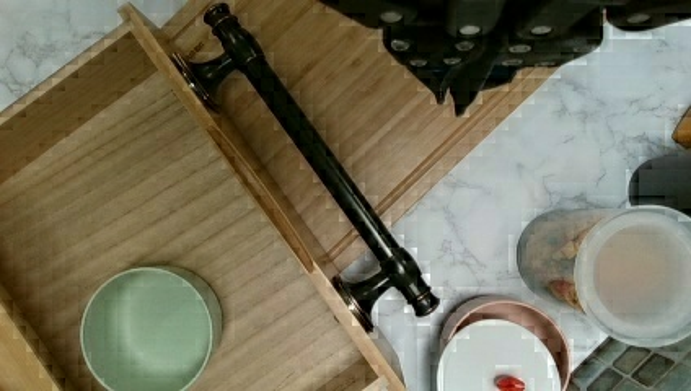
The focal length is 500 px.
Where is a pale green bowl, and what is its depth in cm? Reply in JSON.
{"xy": [150, 331], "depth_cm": 46.8}
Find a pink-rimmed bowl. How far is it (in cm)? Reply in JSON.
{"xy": [551, 341], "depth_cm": 46.7}
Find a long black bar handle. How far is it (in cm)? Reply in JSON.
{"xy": [318, 163], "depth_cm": 41.7}
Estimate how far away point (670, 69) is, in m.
0.512
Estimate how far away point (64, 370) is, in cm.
46.4
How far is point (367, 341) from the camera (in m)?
0.384
